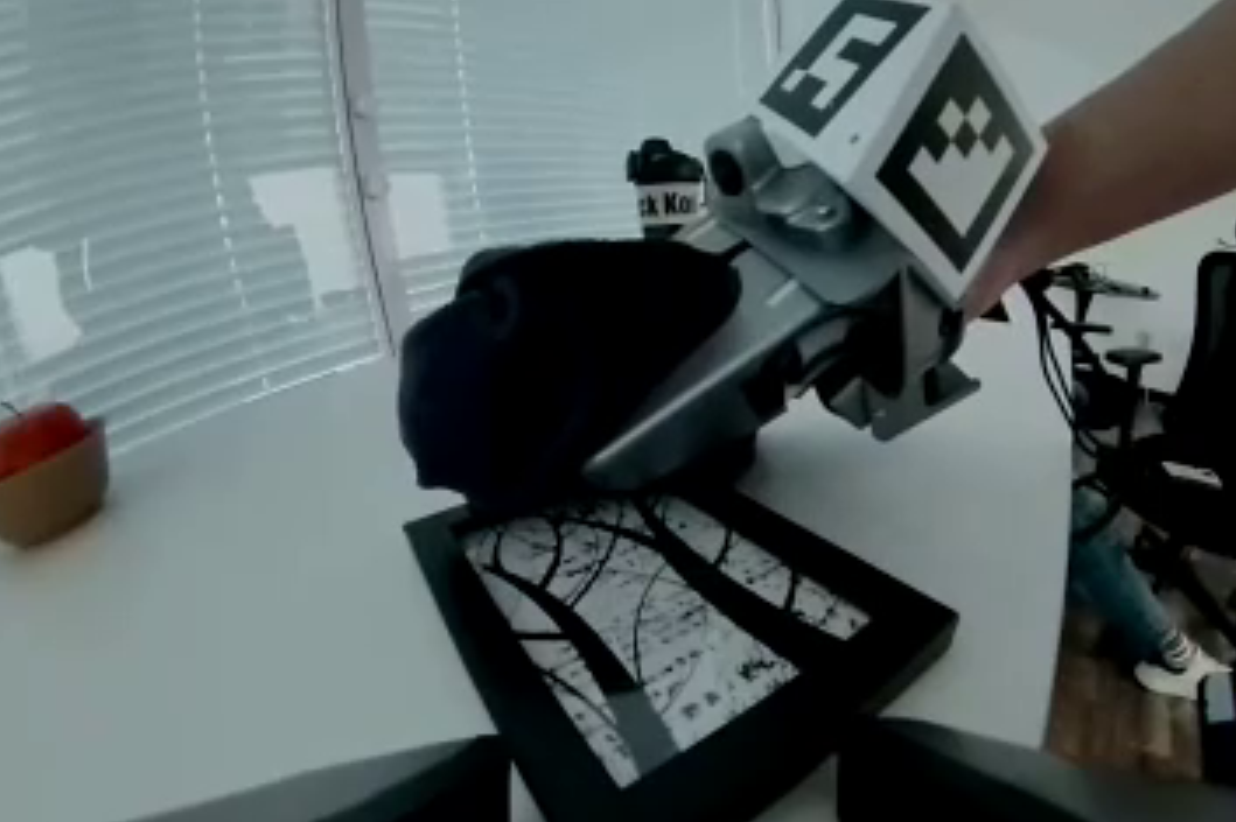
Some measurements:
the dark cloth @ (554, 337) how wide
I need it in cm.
7.0 centimeters.
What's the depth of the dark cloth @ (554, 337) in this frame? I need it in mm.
156 millimeters.
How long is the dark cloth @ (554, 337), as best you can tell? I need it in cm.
10.4 centimeters.
